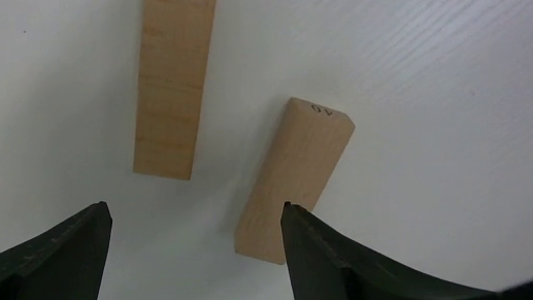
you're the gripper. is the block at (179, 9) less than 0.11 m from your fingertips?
Yes

